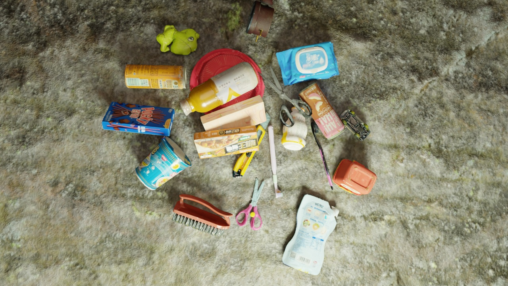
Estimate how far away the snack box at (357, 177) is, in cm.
94.1
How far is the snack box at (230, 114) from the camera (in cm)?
91.1
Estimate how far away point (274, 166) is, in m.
0.94
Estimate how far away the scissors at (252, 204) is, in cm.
94.6
